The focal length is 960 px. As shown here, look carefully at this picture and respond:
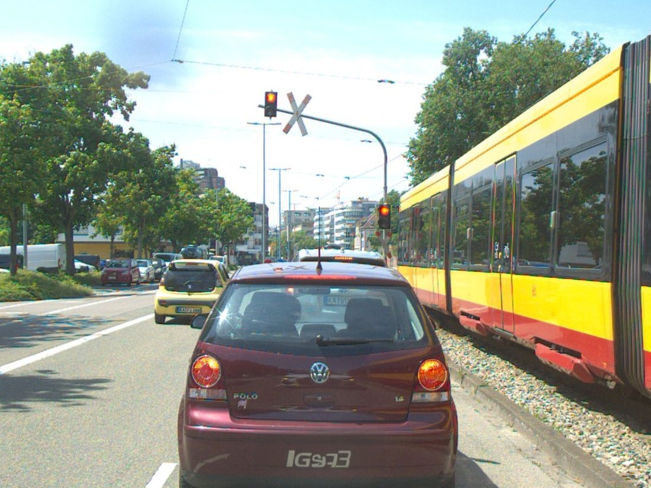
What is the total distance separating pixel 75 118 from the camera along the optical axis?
139ft

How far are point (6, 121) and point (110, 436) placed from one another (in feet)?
110

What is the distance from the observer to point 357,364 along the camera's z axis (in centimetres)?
516

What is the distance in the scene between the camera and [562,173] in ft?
36.8

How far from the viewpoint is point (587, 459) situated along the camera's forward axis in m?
7.08

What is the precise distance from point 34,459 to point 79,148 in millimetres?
45715

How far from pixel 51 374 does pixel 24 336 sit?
648 centimetres

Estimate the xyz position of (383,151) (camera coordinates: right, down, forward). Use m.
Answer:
(1.80, -2.77, 30.03)

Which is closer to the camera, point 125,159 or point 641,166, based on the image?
point 641,166

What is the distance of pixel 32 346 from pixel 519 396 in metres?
9.14

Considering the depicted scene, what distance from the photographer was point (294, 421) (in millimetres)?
5076

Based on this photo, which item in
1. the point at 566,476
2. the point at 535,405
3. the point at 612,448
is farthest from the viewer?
the point at 535,405

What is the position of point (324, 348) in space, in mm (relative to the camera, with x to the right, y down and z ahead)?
(-8, 534, 5155)

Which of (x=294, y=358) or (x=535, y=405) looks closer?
(x=294, y=358)

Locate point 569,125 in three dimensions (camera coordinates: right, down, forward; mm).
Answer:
(2696, -1245, 10613)

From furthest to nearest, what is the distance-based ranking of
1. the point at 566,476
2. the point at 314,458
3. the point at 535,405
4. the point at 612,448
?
1. the point at 535,405
2. the point at 612,448
3. the point at 566,476
4. the point at 314,458

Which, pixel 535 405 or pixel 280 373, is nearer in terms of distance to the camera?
pixel 280 373

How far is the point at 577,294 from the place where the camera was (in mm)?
10004

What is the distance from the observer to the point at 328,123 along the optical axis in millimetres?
30034

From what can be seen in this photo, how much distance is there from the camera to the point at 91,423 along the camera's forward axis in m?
8.68

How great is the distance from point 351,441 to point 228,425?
66 centimetres

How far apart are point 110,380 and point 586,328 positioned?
579cm

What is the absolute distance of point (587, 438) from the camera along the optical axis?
26.9ft
